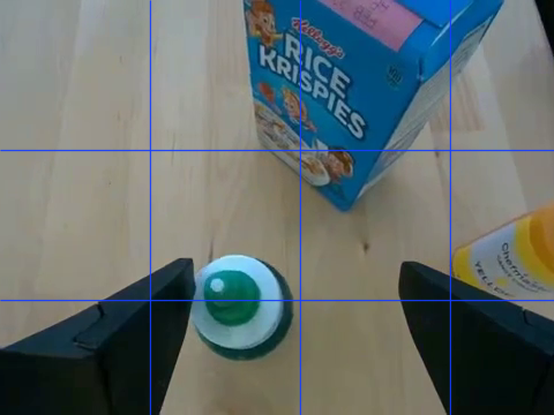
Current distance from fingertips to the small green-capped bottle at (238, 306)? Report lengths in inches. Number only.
0.8
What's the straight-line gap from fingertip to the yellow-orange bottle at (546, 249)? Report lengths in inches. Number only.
3.9
